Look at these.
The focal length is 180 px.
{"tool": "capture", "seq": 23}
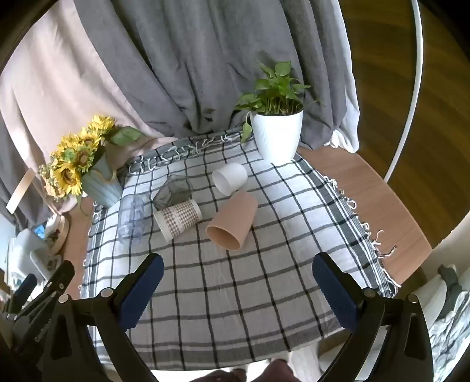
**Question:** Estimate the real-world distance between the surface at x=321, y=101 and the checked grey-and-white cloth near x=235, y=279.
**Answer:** I'd say 47.7 centimetres.

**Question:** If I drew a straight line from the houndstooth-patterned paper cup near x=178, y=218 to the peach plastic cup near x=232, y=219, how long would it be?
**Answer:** Around 11.5 centimetres.

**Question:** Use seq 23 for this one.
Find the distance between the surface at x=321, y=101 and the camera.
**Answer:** I'd estimate 39.2 centimetres.

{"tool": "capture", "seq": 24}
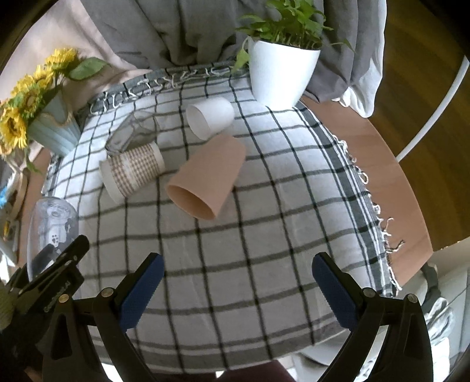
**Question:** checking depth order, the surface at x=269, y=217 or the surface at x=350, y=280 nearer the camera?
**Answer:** The surface at x=350, y=280.

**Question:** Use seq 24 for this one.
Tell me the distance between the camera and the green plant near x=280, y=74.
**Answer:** Somewhere near 26.0 centimetres.

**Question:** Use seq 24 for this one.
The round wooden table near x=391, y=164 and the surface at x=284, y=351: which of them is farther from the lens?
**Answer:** I'd go with the round wooden table near x=391, y=164.

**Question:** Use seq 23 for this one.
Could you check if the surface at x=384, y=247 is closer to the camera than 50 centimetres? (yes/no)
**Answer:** Yes

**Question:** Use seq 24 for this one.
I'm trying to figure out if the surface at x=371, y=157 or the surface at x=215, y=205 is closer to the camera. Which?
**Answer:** It looks like the surface at x=215, y=205 is nearer.

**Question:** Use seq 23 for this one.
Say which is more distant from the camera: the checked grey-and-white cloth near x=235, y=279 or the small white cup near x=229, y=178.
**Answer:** My answer is the small white cup.

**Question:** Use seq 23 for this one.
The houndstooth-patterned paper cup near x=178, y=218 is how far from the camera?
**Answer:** 34.8 centimetres from the camera.

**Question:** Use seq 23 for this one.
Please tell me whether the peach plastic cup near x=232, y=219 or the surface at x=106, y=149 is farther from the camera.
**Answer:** The surface at x=106, y=149, by depth.

